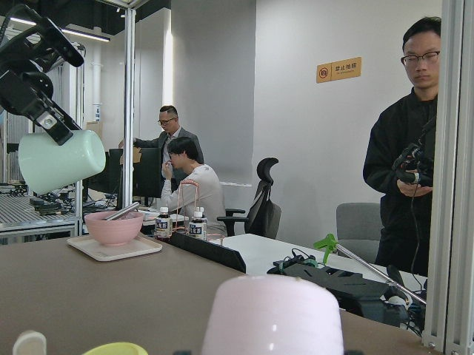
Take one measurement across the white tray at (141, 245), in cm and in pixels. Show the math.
True size ≈ 26.9 cm
Opposite edges: (76, 247), (160, 249)
Size in pixels = √((160 − 76)² + (249 − 247)²) = 84 px
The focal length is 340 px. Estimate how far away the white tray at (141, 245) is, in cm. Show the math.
Depth = focal length × true size ÷ size in pixels = 340 × 26.9 ÷ 84 = 108.9 cm
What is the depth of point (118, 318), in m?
0.645
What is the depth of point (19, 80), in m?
0.443
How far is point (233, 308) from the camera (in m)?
0.122
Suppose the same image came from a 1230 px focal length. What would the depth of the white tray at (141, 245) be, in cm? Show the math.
Depth = focal length × true size ÷ size in pixels = 1230 × 26.9 ÷ 84 = 393.9 cm
